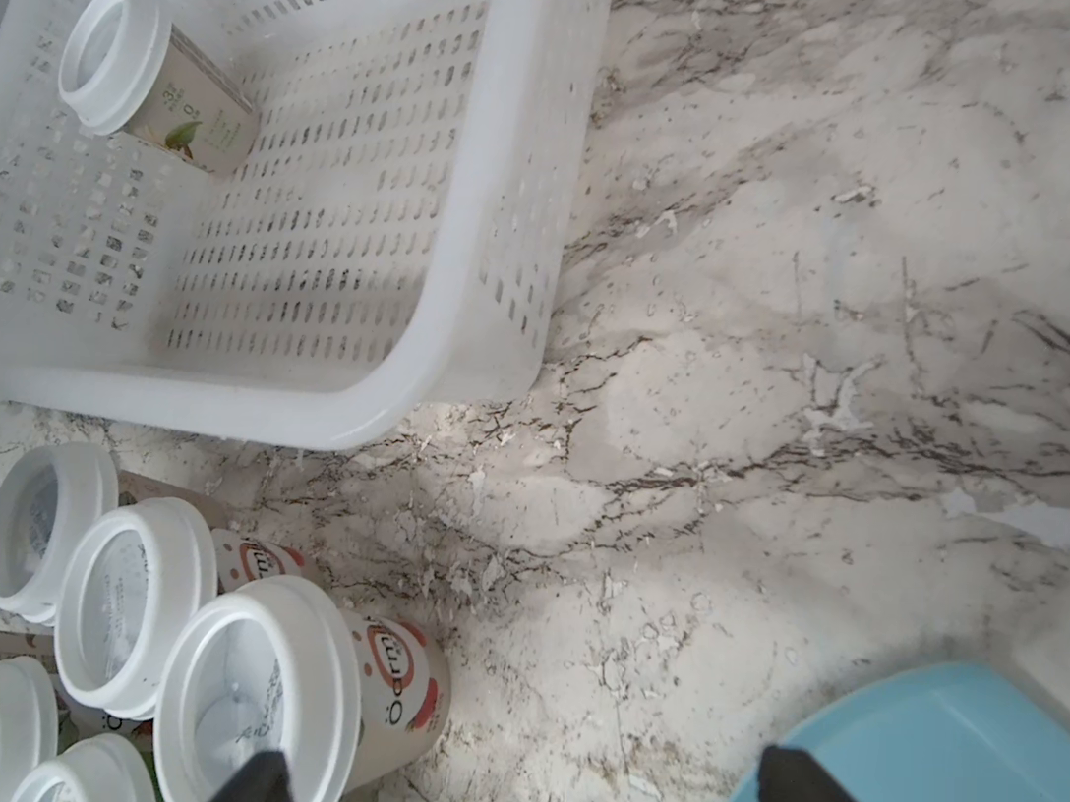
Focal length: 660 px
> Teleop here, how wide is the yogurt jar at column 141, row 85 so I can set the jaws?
My estimate is 6.3 cm.
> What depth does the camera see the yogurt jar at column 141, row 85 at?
Roughly 32.3 cm.
